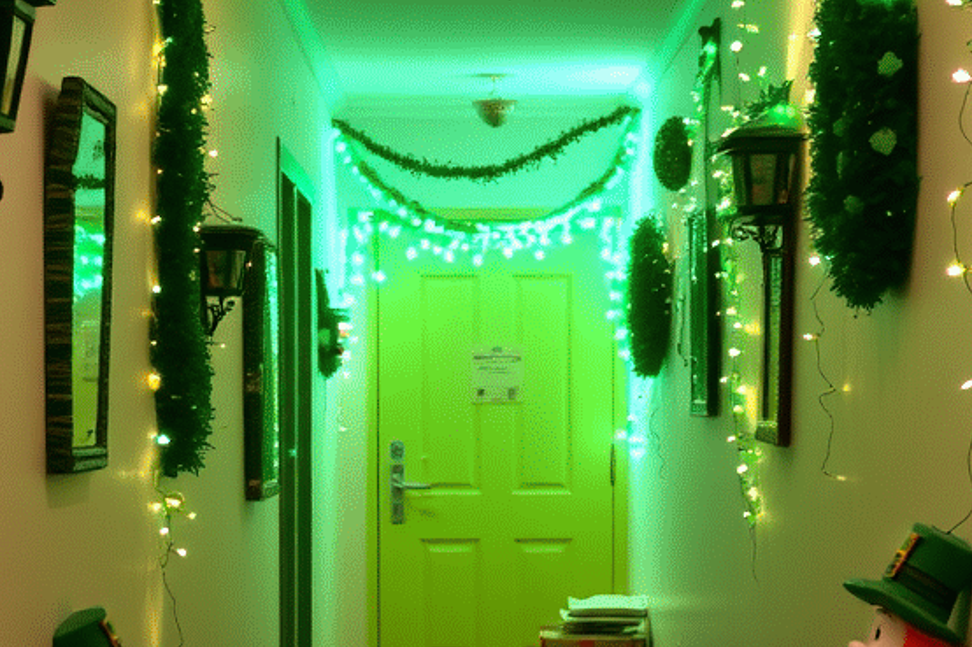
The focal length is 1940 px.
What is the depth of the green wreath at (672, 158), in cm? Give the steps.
Opposite edges: (672, 115), (672, 191)
Actual size ≈ 26.0 cm
Size in pixels = 191 - 115 = 76 px
Distance = focal length * actual size / size in pixels = 1940 * 26.0 / 76 = 663.7 cm
